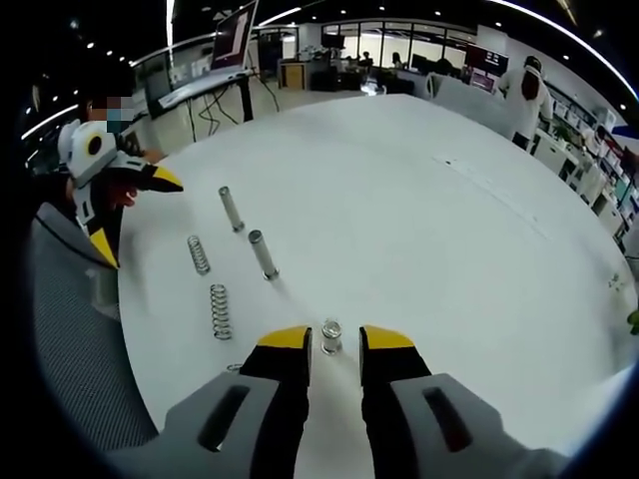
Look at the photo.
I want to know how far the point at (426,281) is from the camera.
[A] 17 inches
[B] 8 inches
B

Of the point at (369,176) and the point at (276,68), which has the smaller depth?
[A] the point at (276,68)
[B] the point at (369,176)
B

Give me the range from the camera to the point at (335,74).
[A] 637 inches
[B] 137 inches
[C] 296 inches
B

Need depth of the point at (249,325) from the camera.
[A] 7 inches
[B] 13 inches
A

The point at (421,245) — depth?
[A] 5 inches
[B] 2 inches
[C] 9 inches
C

